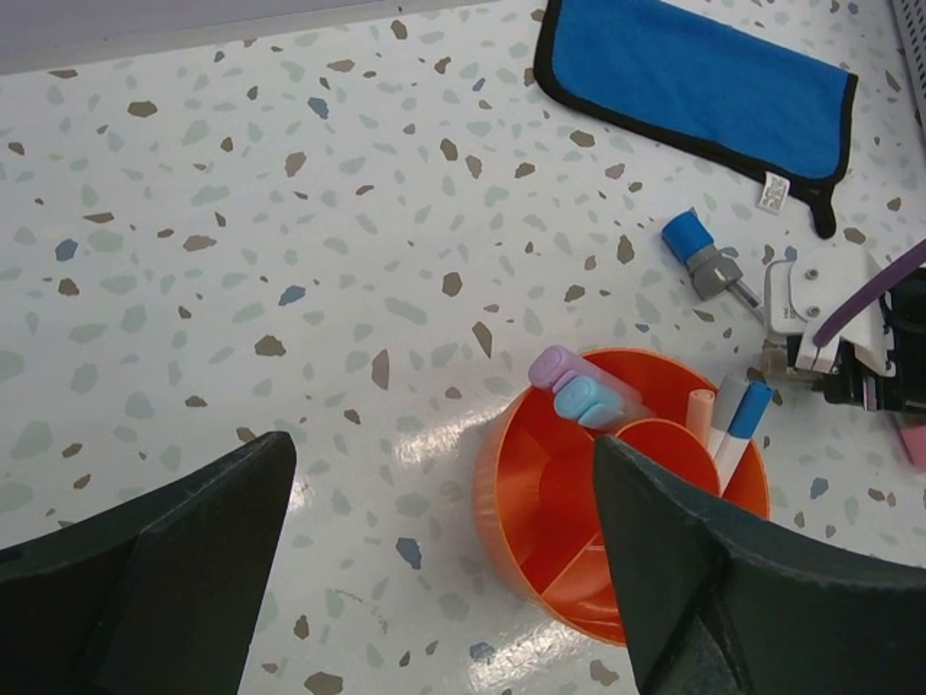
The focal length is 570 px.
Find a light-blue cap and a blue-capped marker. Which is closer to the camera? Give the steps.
Light-blue cap: pixel (754, 404), depth: about 28.7 cm
Blue-capped marker: pixel (583, 401), depth: about 25.8 cm
Depths: 25.8 < 28.7
Closer: blue-capped marker
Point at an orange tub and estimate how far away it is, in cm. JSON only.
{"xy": [538, 527], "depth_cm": 33.7}
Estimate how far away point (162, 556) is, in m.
0.083
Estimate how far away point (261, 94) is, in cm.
41.8
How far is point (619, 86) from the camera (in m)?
0.472
